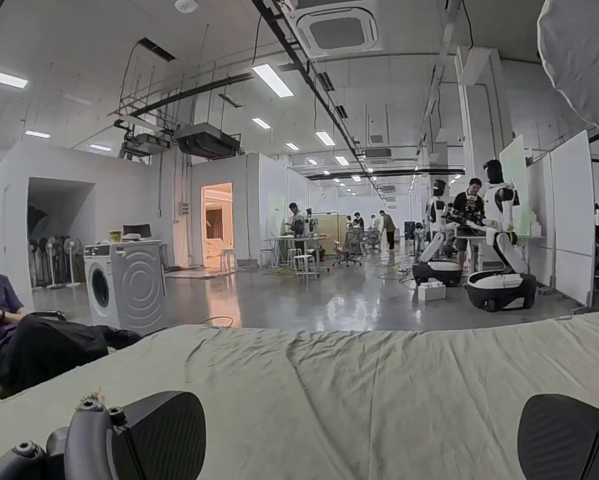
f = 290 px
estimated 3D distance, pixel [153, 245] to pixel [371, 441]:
2.63 m
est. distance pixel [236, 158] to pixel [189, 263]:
2.95 m
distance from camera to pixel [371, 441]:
0.40 m
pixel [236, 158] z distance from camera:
7.38 m
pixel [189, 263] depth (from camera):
7.39 m
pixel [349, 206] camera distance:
7.33 m
